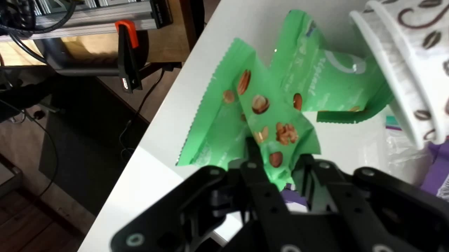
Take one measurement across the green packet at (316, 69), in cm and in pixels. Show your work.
True size ≈ 8.7 cm
Opposite edges: (276, 44), (380, 110)
Size in the image = √((380 − 276)² + (110 − 44)²) = 123 px
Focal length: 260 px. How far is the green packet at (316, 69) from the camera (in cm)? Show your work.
Distance from the camera = focal length × true size / size in the image = 260 × 8.7 / 123 = 18.4 cm
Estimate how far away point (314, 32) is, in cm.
17.1
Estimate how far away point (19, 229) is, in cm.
256.2
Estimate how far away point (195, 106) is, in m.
0.280
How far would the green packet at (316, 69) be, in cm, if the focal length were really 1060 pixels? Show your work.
Distance from the camera = focal length × true size / size in the image = 1060 × 8.7 / 123 = 75.0 cm
